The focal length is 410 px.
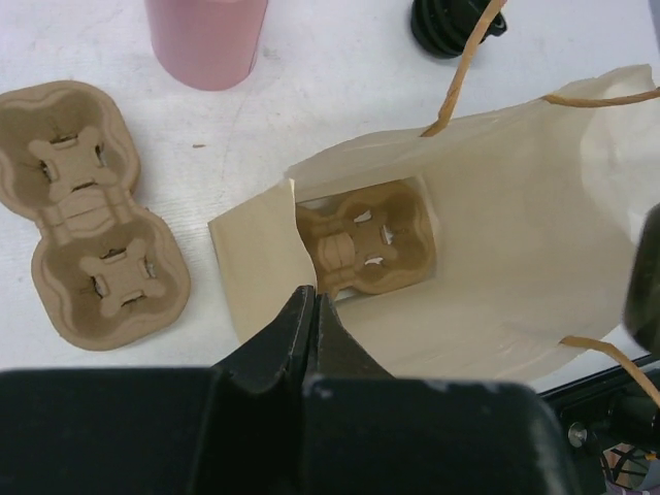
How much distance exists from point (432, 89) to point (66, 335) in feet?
1.504

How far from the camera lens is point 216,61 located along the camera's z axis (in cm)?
36.1

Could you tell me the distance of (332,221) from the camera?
0.374 m

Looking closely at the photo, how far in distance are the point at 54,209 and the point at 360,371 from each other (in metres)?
0.325

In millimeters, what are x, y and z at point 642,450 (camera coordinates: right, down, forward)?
(381, 240, 485)

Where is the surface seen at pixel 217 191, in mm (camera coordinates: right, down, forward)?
(-111, -61, 404)

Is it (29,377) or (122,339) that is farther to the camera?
(122,339)

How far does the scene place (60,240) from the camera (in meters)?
0.311

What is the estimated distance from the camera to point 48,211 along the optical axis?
0.309 m

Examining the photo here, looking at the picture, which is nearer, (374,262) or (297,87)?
(374,262)

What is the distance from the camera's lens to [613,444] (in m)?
0.516

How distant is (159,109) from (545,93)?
492 millimetres

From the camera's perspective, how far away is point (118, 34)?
1.271 feet

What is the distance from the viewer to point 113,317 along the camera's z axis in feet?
1.112

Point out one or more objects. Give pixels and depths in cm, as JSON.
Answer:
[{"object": "spare cup carrier", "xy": [88, 217], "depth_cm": 31.4}, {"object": "cardboard cup carrier", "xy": [366, 242], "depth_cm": 39.5}]

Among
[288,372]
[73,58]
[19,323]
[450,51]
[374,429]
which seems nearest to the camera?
[374,429]

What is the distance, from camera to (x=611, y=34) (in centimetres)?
59.5

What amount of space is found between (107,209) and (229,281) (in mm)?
114
